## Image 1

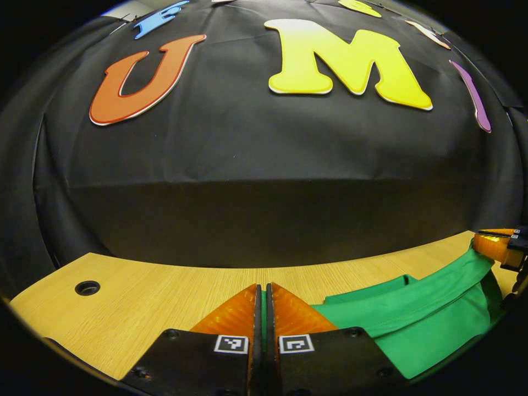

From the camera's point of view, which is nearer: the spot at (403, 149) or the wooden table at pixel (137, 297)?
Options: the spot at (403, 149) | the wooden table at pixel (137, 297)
the wooden table at pixel (137, 297)
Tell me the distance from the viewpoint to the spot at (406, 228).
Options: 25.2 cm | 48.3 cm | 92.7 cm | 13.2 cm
25.2 cm
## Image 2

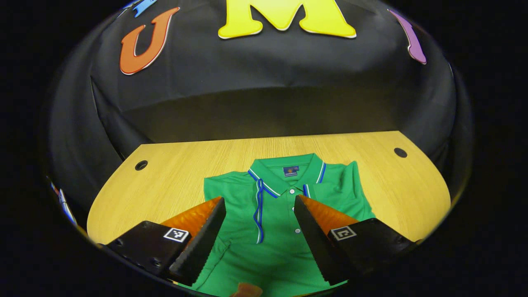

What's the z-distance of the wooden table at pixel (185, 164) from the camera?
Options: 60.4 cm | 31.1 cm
31.1 cm
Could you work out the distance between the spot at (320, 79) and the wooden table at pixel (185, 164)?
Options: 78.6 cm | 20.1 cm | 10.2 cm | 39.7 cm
39.7 cm
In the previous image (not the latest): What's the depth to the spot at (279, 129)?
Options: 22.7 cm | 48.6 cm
22.7 cm
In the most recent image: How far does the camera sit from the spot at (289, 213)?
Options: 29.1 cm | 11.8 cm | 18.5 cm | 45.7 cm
18.5 cm
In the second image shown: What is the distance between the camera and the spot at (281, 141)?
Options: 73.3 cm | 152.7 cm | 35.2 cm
35.2 cm
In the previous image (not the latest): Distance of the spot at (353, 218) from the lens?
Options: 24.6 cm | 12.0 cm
24.6 cm
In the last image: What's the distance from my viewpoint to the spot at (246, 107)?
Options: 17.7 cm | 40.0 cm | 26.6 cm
26.6 cm
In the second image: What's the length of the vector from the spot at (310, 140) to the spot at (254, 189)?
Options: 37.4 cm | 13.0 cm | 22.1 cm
22.1 cm
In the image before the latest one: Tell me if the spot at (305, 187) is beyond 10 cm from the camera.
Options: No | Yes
Yes
